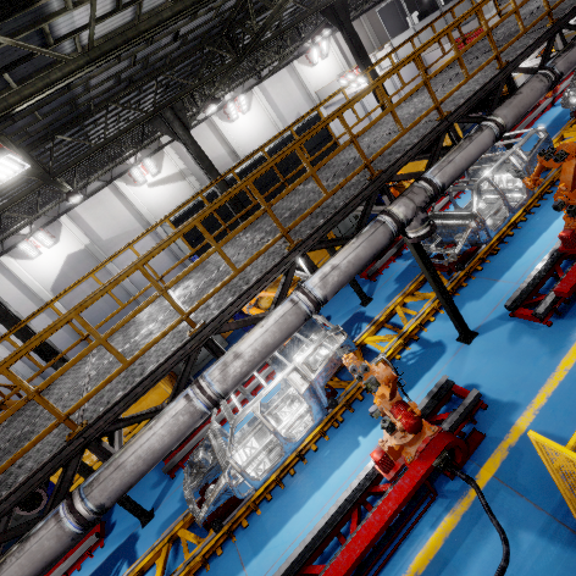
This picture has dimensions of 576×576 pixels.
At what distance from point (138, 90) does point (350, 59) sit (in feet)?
78.0

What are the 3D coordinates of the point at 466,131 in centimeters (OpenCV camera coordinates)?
(895, -787, 1835)

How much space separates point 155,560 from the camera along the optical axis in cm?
904

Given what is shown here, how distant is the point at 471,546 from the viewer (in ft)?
18.2

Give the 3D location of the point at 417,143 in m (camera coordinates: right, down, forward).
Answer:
(2.44, -2.72, 6.95)

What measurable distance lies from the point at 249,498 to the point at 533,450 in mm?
5494

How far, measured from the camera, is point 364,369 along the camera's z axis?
602 centimetres

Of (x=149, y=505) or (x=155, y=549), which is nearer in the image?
(x=155, y=549)

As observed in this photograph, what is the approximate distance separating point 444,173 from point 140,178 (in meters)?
24.3

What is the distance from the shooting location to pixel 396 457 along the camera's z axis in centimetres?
670

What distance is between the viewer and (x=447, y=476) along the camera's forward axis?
6.45 meters

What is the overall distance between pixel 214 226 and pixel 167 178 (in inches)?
407

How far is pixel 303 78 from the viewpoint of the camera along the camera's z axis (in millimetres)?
29858

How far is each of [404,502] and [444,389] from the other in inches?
89.0

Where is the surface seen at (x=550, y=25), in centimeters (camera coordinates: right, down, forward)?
(589, -590, 790)

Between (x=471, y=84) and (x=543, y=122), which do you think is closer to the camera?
(x=471, y=84)

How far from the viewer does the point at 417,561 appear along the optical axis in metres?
5.83

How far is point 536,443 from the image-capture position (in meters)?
3.88

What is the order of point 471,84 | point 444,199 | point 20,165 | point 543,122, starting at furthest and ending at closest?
point 543,122 → point 444,199 → point 471,84 → point 20,165

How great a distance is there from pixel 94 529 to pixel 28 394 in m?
7.79

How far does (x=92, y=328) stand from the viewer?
18.0ft

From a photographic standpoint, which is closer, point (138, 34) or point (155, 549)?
point (138, 34)

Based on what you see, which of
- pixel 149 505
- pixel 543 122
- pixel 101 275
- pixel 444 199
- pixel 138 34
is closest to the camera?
pixel 138 34
